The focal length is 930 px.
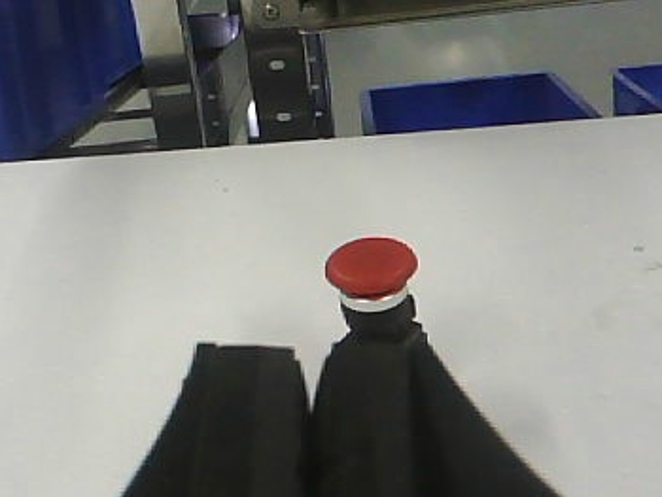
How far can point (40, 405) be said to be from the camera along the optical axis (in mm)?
434

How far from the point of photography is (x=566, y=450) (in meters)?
0.37

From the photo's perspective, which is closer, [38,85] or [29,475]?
[29,475]

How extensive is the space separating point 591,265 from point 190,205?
249mm

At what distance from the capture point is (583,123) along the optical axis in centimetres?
63.6

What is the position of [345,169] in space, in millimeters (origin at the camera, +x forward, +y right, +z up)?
(610, 9, 52)

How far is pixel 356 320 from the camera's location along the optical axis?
38.6cm

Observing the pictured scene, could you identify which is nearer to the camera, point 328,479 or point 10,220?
point 328,479

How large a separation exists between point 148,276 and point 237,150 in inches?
6.49

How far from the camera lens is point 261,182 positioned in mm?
608

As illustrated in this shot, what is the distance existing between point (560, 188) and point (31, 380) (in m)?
0.32

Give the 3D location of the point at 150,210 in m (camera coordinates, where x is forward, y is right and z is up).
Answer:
(0.592, -0.115, 0.024)

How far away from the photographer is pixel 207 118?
838mm

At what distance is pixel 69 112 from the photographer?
92.1 centimetres

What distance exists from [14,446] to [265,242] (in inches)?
7.30

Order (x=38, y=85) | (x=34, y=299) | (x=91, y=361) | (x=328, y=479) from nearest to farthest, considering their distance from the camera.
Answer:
(x=328, y=479), (x=91, y=361), (x=34, y=299), (x=38, y=85)

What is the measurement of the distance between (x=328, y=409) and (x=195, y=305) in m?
0.40

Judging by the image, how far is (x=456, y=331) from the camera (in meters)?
0.45

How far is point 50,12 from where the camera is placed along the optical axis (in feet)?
2.90

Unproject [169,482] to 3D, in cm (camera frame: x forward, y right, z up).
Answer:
(8.7, -1.5, -2.1)

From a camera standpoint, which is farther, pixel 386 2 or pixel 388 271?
pixel 386 2

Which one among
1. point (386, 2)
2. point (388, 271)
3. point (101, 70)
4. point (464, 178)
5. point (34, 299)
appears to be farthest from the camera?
point (101, 70)

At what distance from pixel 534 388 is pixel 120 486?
0.575 feet
